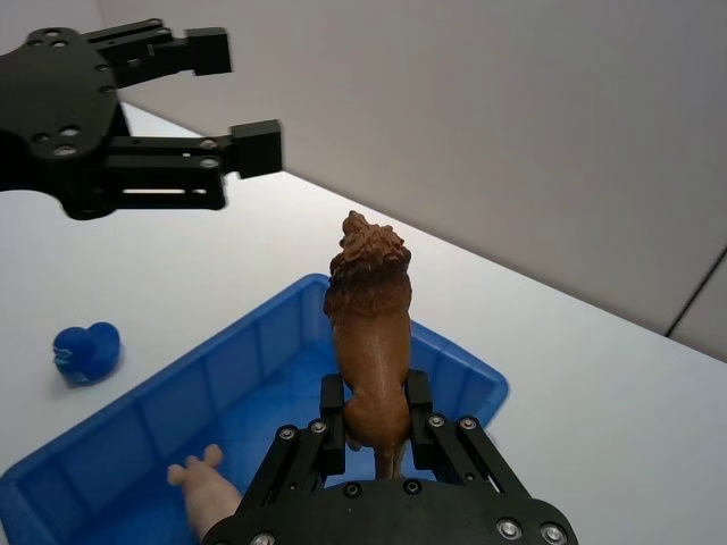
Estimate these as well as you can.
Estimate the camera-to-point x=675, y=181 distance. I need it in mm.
About 380 millimeters
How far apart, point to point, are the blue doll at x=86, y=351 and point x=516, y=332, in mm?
About 369 millimeters
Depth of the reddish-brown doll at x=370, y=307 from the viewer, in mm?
About 165 millimeters
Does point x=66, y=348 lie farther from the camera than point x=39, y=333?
Nope
